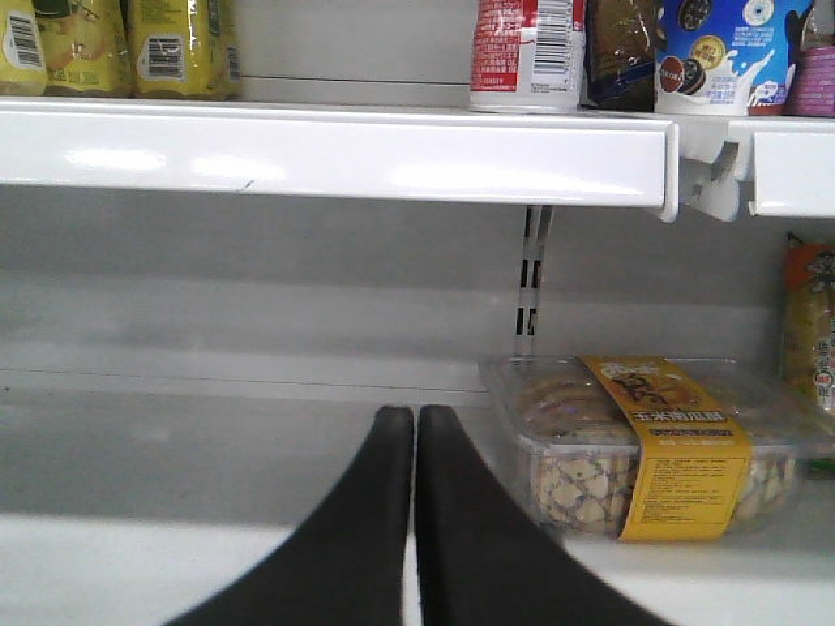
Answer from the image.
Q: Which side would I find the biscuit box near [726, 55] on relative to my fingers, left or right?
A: right
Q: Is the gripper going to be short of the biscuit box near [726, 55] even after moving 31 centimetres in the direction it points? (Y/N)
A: N.
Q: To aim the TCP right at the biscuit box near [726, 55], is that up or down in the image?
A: up
